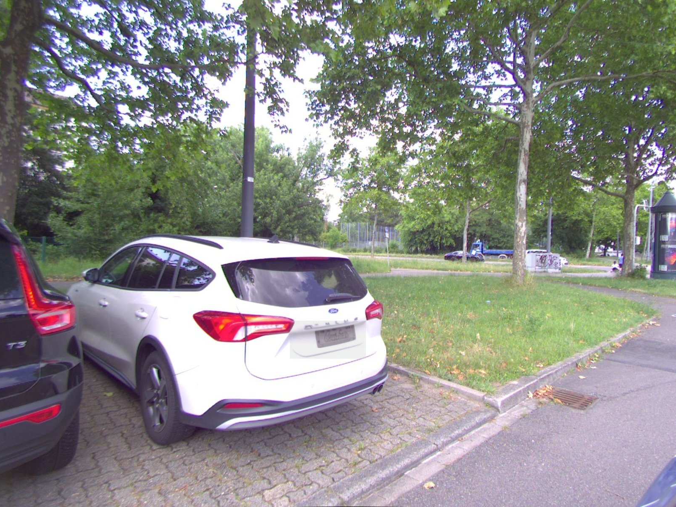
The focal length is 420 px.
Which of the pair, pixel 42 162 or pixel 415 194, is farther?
pixel 415 194

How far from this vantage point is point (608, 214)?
54.1 metres

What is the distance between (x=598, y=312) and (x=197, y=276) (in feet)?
28.0

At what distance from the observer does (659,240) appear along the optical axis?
24.7m

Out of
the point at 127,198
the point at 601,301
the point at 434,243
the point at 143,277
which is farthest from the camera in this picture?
the point at 434,243

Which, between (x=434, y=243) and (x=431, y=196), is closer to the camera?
(x=431, y=196)

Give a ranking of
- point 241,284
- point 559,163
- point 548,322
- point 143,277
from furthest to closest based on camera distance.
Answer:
point 559,163 > point 548,322 > point 143,277 > point 241,284

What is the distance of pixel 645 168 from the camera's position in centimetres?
2341

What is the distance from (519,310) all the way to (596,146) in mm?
12991

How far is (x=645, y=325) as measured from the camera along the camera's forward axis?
8208 millimetres

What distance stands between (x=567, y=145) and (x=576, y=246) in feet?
187

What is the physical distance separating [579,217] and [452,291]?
62341 mm

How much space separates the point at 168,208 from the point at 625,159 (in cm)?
2397

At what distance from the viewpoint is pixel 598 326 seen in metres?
7.10

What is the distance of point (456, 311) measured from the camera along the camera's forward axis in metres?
8.18

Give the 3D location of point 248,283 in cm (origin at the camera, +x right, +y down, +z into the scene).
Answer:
(-62, 20, 293)

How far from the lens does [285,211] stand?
26723 mm

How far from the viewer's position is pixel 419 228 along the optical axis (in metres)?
63.8

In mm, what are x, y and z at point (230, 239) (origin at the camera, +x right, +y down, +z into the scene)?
(-916, -119, 3613)

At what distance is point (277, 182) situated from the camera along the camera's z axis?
1029 inches

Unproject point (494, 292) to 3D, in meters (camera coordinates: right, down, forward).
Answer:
(4.28, 1.01, 11.35)

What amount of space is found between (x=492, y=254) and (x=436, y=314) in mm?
51631

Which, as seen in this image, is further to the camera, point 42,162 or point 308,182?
point 308,182
